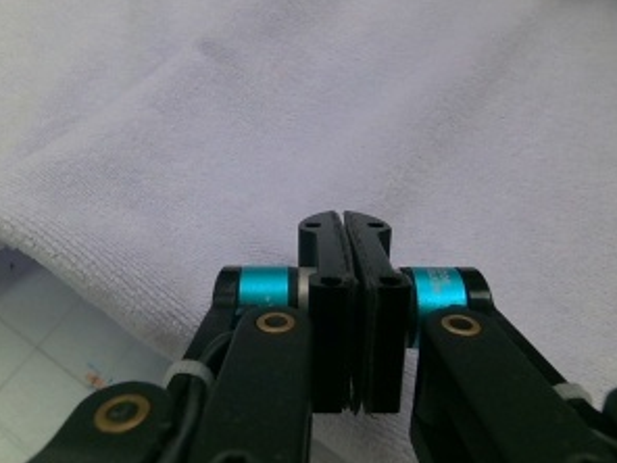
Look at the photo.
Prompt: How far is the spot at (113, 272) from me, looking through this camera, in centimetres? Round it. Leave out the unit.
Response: 10

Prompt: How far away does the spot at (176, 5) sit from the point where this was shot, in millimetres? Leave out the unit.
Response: 219

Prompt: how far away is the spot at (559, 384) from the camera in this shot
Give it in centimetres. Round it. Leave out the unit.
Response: 6

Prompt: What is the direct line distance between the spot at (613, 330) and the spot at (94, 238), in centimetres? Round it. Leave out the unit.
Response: 15

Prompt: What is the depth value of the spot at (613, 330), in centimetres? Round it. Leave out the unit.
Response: 14

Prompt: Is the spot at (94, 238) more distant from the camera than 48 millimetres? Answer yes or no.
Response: yes

